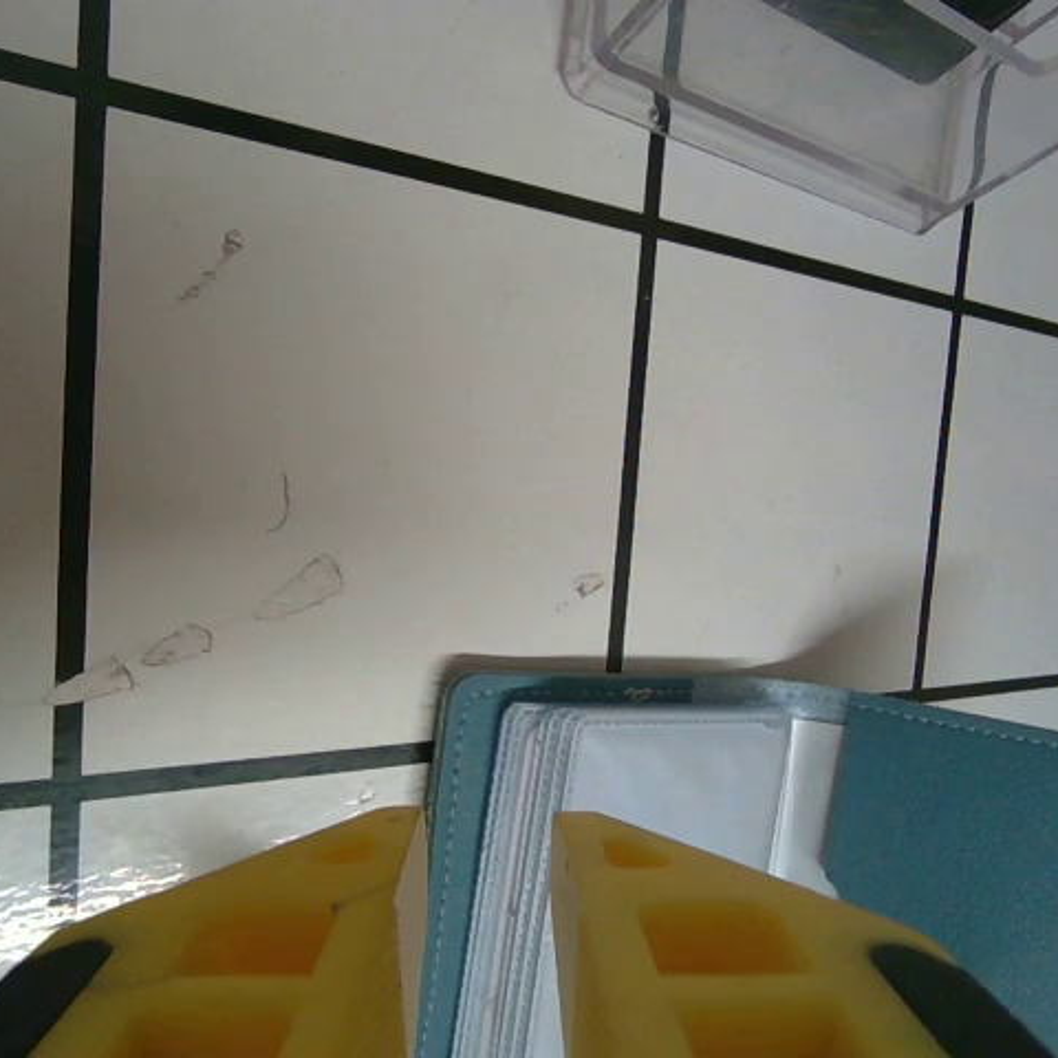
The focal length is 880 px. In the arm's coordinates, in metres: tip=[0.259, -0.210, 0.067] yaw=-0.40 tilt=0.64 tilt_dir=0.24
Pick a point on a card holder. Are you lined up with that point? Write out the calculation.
Card holder: pixel (977, 849)
Where the gripper would land if lowered straight down: (304, 712)
Gap right in the picture ≈ 0.127 m
Gap up in the picture ≈ -0.038 m
Picture right, in the arm's axes = (cos(yaw), sin(yaw)) = (cos(-0.40), sin(-0.40)) = (0.921, -0.389)
Picture up, in the arm's axes = (-sin(yaw), cos(yaw)) = (0.389, 0.921)
Move = gap right × picture right + gap up × picture up = 0.127 × (0.921, -0.389) + (-0.038) × (0.389, 0.921) = (0.102, -0.084) m
Goal = tip + move = (0.259, -0.210) + (0.102, -0.084) = (0.361, -0.294) m
Distance to move = √(0.102² + (-0.084)²) = 0.132 m
Lined up (within 0.02 m)? 0.132 ≥ 0.02, so no
